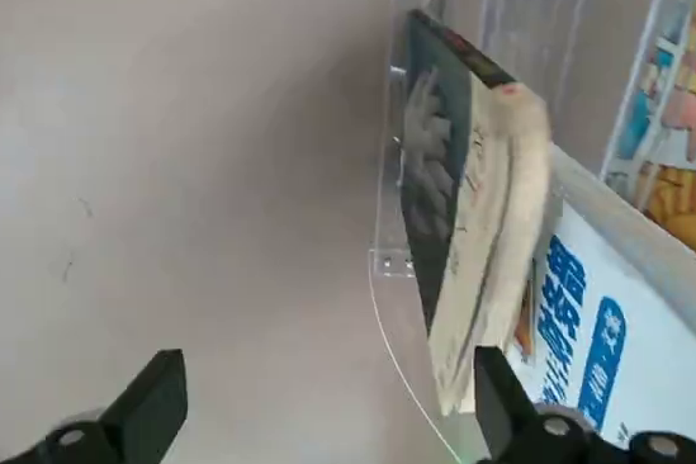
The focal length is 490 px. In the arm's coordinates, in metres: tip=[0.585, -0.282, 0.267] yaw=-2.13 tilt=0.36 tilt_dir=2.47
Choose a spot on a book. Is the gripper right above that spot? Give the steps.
Book: at (453, 203)
Going straight down, the gripper lands at: (365, 97)
Offset right in the image ≈ 0.051 m
Offset up in the image ≈ -0.007 m
Image right, in the arm's axes = (cos(yaw), sin(yaw)) = (cos(-2.13), sin(-2.13)) = (-0.531, -0.848)
Image up, in the arm's axes = (-sin(yaw), cos(yaw)) = (0.848, -0.531)
Move = offset right · image right + offset up · image up = 0.051 · (-0.531, -0.848) + (-0.007) · (0.848, -0.531) = (-0.033, -0.040) m
Goal = tip + move = (0.585, -0.282) + (-0.033, -0.040) = (0.552, -0.322) m
Length of the move = √((-0.033)² + (-0.040)²) = 0.052 m
Lined up (within 0.02 m)? 0.052 ≥ 0.02, so no
